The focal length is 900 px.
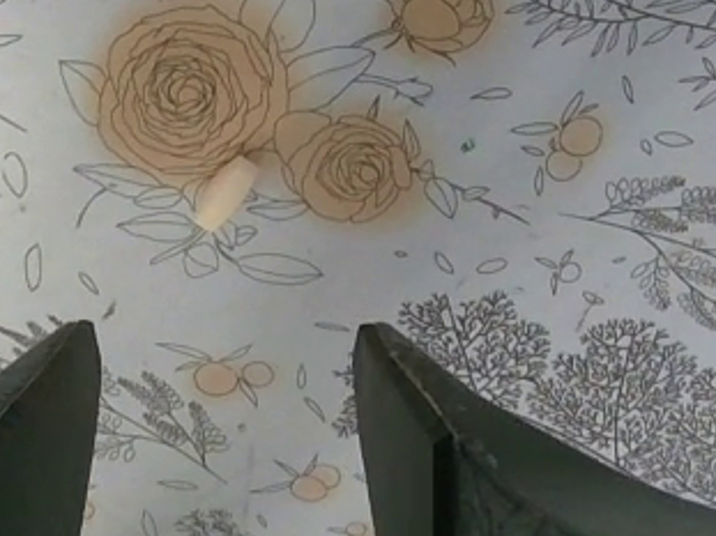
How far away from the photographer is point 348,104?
20.0 centimetres

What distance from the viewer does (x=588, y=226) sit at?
0.227 m

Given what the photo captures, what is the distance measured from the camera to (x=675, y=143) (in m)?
0.219

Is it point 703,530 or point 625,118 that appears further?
point 625,118

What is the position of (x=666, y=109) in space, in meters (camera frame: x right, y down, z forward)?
(0.069, -0.036, 0.214)

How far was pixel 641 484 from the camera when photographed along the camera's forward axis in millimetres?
89

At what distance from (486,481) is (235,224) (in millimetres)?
135

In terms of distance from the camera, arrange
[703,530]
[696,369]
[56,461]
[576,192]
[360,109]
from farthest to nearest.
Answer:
[696,369], [576,192], [360,109], [56,461], [703,530]

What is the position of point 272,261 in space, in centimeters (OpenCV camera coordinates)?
(-2.1, -0.2, 21.7)

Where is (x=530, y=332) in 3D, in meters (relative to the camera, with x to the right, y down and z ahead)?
(0.044, 0.016, 0.242)

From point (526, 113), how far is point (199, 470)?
12.9 centimetres

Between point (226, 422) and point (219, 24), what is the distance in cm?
10.9

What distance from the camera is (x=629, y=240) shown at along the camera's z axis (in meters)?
0.231

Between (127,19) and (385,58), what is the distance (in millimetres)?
56

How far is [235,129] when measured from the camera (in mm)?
198

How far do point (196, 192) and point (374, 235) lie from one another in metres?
0.044

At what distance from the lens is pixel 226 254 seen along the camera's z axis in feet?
0.703

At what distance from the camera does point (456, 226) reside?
8.70 inches

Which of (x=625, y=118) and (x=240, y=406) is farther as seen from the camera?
(x=240, y=406)

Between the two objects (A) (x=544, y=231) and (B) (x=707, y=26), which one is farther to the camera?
(A) (x=544, y=231)

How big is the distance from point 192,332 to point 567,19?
114mm

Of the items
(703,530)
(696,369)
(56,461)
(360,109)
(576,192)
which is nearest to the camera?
(703,530)

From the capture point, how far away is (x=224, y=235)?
0.695ft
